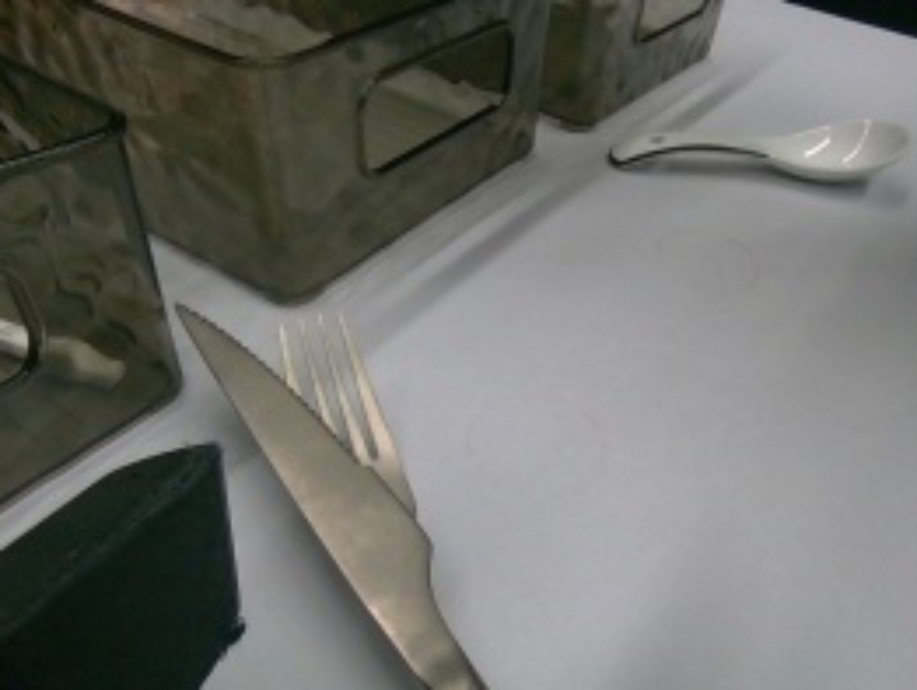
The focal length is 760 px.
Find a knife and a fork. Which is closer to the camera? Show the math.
Knife: at (372, 537), depth ≈ 16.9 cm
Fork: at (337, 390), depth ≈ 21.9 cm
Comparison: 16.9 < 21.9
Answer: knife
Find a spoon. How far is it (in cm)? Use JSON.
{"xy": [831, 152], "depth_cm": 34.3}
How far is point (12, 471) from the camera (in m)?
0.177
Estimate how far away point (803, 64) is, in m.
0.437
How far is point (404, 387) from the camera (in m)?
0.224
